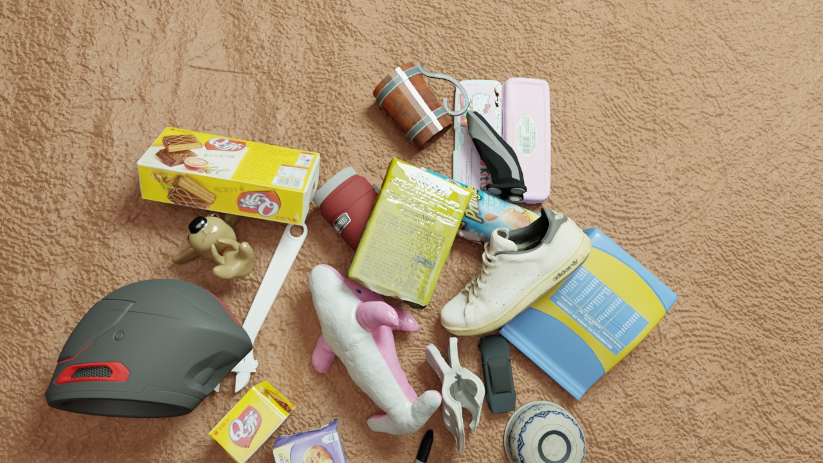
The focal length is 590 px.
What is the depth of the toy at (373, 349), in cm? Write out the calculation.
Opposite edges: (309, 275), (434, 411)
Physical size parallel to the image plane ≈ 26.2 cm
Size in pixels = √((434 − 309)² + (411 − 275)²) = 185 px
Distance = focal length × physical size / size in pixels = 590 × 26.2 / 185 = 83.6 cm
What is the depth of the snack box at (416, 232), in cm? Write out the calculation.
Opposite edges: (432, 173), (384, 295)
Physical size parallel to the image plane ≈ 17.9 cm
Size in pixels = √((432 − 384)² + (295 − 173)²) = 131 px
Distance = focal length × physical size / size in pixels = 590 × 17.9 / 131 = 80.6 cm
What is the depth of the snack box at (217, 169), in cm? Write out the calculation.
Opposite edges: (137, 161), (314, 191)
Physical size parallel to the image plane ≈ 25.9 cm
Size in pixels = √((314 − 137)² + (191 − 161)²) = 180 px
Distance = focal length × physical size / size in pixels = 590 × 25.9 / 180 = 84.9 cm
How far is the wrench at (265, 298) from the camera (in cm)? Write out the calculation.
Opposite edges: (302, 225), (240, 390)
Physical size parallel to the image plane ≈ 26.0 cm
Size in pixels = √((302 − 240)² + (390 − 225)²) = 176 px
Distance = focal length × physical size / size in pixels = 590 × 26.0 / 176 = 87.2 cm
